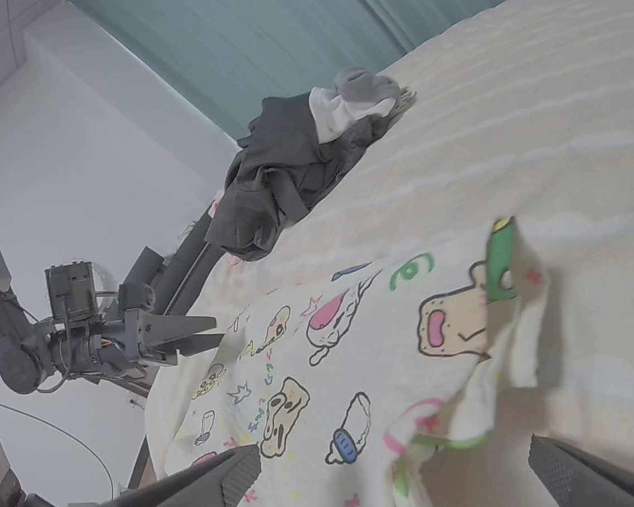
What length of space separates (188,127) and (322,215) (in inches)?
94.96

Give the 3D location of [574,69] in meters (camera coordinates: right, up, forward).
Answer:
(0.234, 0.198, 0.190)

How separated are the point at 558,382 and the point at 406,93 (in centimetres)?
56.6

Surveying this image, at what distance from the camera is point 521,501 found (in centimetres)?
6.0

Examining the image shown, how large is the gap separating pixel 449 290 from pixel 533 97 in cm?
25.7

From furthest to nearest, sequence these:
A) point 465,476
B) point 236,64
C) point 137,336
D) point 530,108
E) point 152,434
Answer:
point 236,64 > point 152,434 > point 137,336 > point 530,108 > point 465,476

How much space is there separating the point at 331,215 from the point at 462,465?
1.084ft

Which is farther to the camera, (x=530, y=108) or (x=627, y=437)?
(x=530, y=108)

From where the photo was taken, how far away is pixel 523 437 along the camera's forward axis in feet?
0.248

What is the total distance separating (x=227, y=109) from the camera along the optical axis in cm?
222.2

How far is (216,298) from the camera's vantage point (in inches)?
24.83

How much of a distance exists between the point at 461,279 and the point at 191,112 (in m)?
2.769

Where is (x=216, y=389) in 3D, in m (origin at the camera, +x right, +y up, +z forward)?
(-0.097, -0.120, 0.246)

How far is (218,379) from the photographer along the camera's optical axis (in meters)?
0.259

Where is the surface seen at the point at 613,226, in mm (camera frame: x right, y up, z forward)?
(138, 20, 92)

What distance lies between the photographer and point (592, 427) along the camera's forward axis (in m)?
0.057

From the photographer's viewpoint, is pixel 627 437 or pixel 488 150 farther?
pixel 488 150

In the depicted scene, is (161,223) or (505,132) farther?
(161,223)

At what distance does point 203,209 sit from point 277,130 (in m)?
2.142

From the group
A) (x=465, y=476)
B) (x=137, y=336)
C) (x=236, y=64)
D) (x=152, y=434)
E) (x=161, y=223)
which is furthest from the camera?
(x=161, y=223)

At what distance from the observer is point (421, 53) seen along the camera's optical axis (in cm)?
79.9

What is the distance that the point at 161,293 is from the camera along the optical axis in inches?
79.94

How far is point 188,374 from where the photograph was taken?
467 mm
